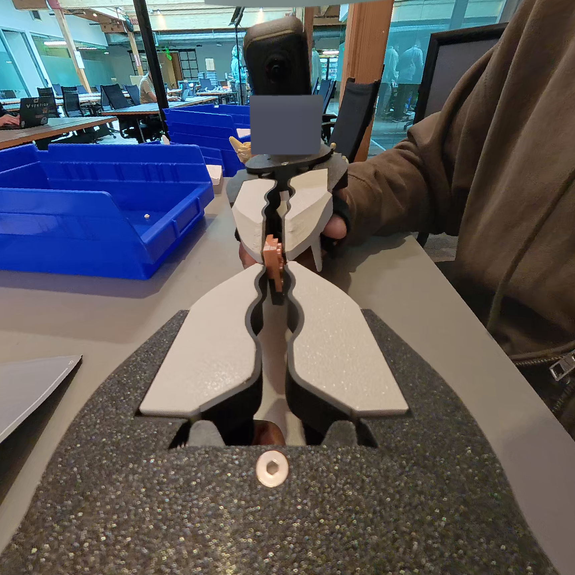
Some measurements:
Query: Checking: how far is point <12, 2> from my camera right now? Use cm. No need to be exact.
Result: 455 cm
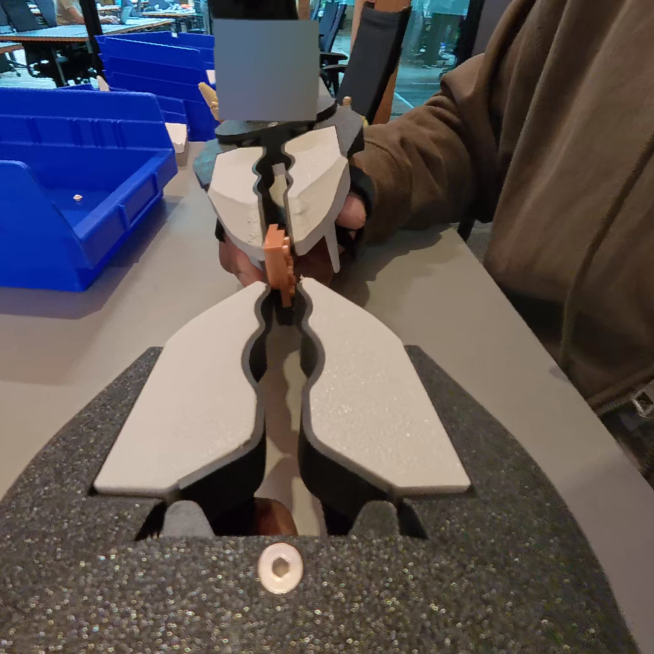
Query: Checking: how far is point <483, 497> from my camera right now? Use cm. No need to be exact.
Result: 7 cm
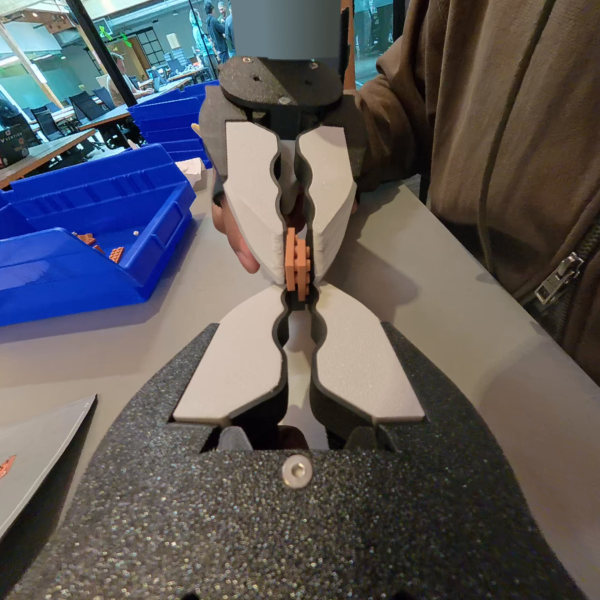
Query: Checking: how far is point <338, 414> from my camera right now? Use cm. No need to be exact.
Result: 7 cm
